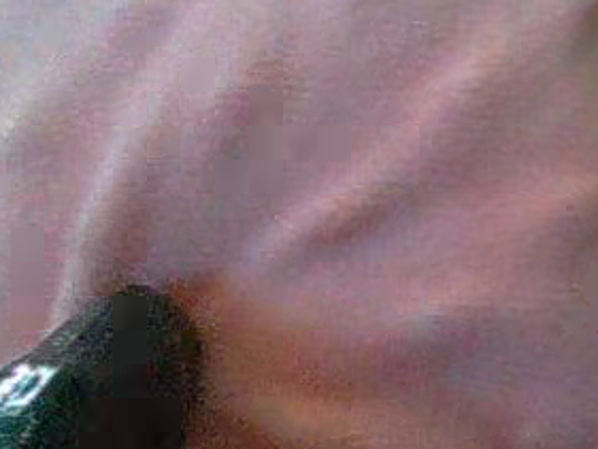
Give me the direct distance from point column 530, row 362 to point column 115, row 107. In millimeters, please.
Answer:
Approximately 58mm
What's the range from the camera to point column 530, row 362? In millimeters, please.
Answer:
Approximately 90mm
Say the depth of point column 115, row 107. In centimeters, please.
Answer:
Approximately 11cm
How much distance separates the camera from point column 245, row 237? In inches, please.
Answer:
Approximately 4in
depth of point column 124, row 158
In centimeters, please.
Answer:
Approximately 11cm
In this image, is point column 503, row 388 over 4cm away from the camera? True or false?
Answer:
True
